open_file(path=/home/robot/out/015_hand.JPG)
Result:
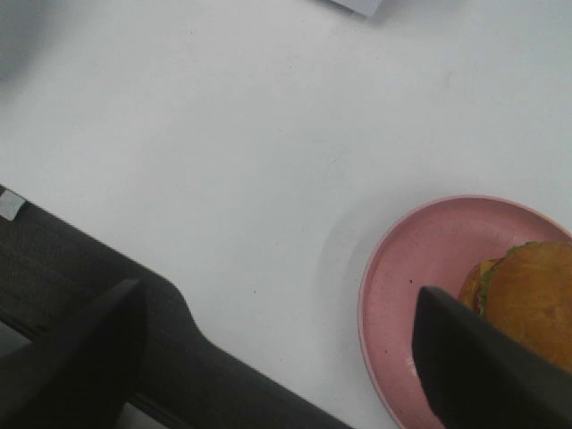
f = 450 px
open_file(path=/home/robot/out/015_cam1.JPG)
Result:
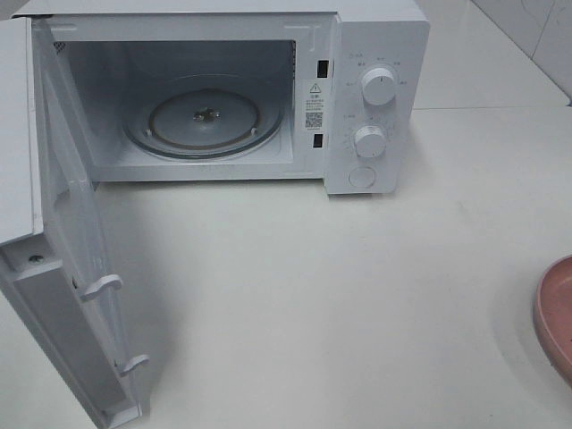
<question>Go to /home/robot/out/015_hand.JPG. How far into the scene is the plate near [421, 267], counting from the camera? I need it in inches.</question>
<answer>14.6 inches.</answer>
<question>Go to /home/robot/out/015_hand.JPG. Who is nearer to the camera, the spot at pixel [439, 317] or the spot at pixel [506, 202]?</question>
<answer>The spot at pixel [439, 317].</answer>
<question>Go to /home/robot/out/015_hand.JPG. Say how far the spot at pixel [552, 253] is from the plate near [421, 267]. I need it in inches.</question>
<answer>4.0 inches.</answer>
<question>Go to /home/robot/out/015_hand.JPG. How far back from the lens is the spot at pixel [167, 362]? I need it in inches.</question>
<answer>41.7 inches.</answer>
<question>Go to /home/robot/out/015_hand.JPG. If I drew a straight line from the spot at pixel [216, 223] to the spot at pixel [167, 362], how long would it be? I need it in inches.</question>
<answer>31.3 inches.</answer>
